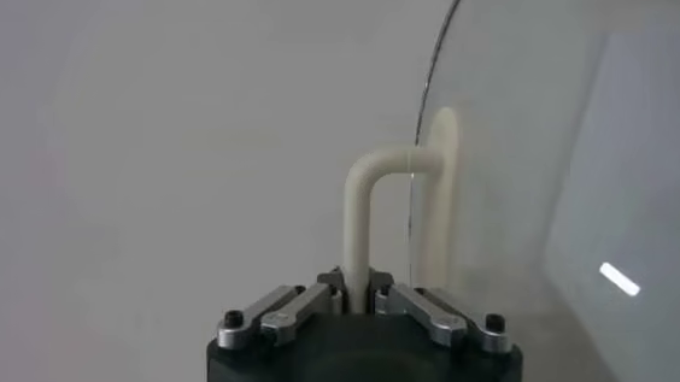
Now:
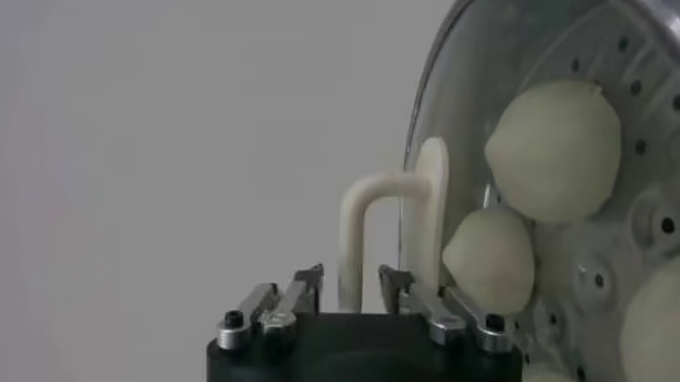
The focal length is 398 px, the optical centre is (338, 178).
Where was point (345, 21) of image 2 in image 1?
out of view
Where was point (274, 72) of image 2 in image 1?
out of view
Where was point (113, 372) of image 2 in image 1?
[155, 36]
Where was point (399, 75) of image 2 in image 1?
out of view
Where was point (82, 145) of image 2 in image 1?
out of view
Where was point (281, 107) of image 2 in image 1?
out of view
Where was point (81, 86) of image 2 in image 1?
out of view
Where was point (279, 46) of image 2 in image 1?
out of view
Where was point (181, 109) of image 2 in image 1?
out of view
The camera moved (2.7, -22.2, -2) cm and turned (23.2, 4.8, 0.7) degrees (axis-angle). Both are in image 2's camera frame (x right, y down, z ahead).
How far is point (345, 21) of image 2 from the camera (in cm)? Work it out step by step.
In image 1: out of view, so can't triangulate
Depth by eye ≈ 47.1 cm
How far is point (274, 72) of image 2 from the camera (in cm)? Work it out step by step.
In image 1: out of view, so can't triangulate
Depth by eye ≈ 46.8 cm
